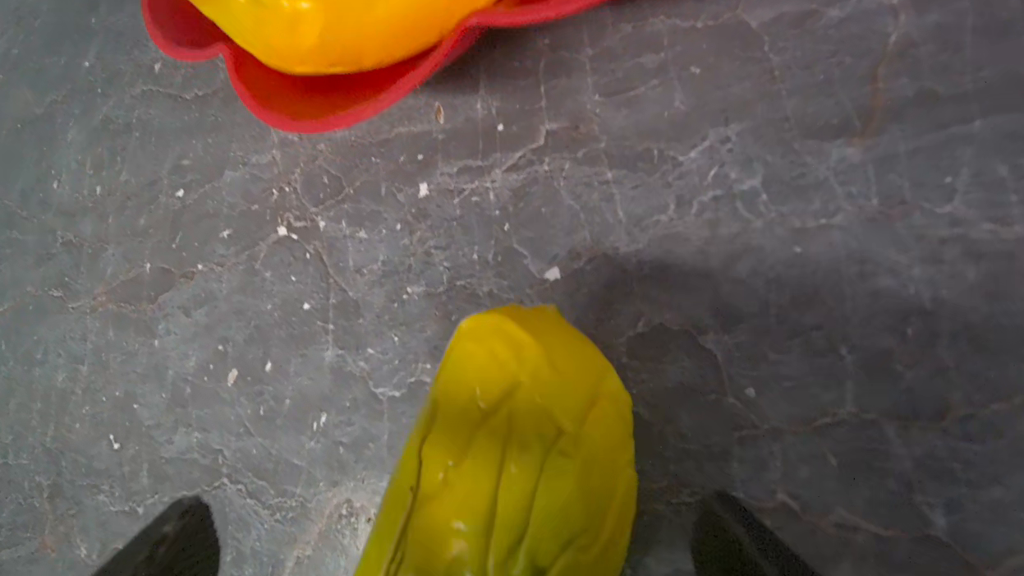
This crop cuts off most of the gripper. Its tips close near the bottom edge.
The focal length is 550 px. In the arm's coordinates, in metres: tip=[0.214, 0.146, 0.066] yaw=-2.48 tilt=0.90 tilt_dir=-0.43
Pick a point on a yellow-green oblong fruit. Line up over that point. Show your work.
Yellow-green oblong fruit: pixel (493, 559)
Where the gripper would land: (478, 523)
Error right in the image ≈ 0.004 m
Error up in the image ≈ -0.005 m
Image right, in the arm's axes = (cos(yaw), sin(yaw)) = (cos(-2.48), sin(-2.48)) = (-0.789, -0.614)
Image up, in the arm's axes = (-sin(yaw), cos(yaw)) = (0.614, -0.789)
Move = error right · image right + error up · image up = 0.004 · (-0.789, -0.614) + (-0.005) · (0.614, -0.789) = (-0.006, 0.001) m
New position = tip + move = (0.214, 0.146) + (-0.006, 0.001) = (0.208, 0.147) m
Length of the move = √((-0.006)² + 0.001²) = 0.006 m
Lined up before the move (within 0.02 m)? 0.006 < 0.02, so yes
